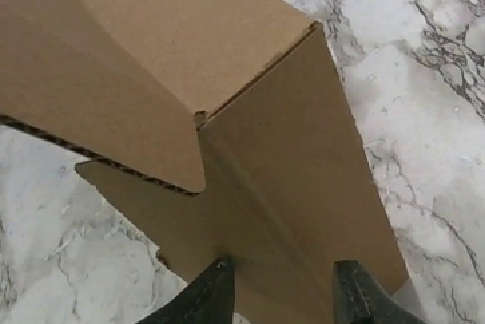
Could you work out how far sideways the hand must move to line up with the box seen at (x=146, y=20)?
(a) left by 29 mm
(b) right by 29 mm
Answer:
a
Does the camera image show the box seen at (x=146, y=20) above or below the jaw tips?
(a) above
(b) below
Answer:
a
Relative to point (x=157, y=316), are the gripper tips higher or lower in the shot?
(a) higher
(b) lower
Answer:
a
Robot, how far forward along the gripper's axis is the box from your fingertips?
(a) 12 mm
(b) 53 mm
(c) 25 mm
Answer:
c
